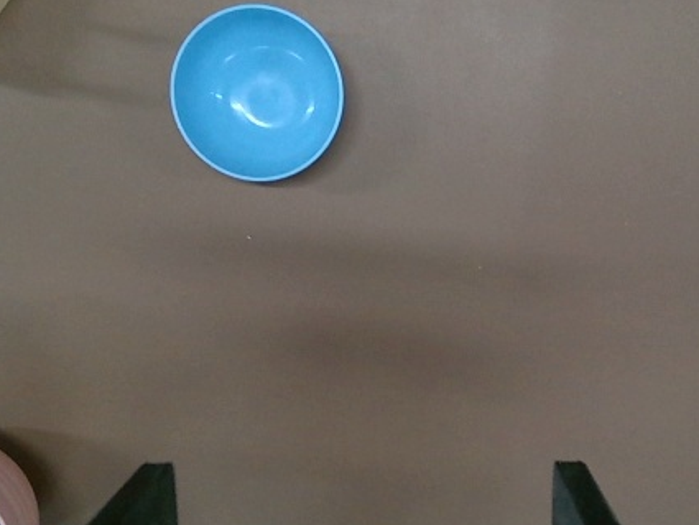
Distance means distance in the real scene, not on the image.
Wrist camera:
[INFO] point (581, 27) to point (347, 471) straight line: 45.5 centimetres
[INFO] lens-to-point (208, 227) distance: 57.9 centimetres
[INFO] viewer distance to point (410, 255): 56.7 centimetres
[INFO] point (9, 213) z-depth: 59.2 centimetres
